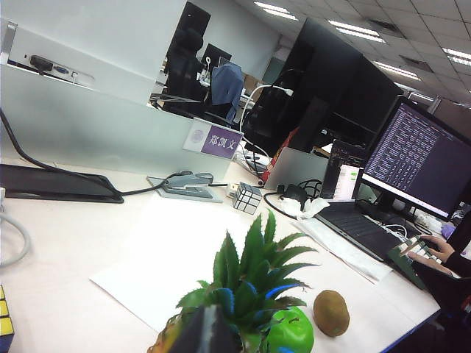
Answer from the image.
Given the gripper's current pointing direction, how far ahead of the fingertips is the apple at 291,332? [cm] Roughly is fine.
20 centimetres
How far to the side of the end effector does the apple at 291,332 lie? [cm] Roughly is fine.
7 centimetres right
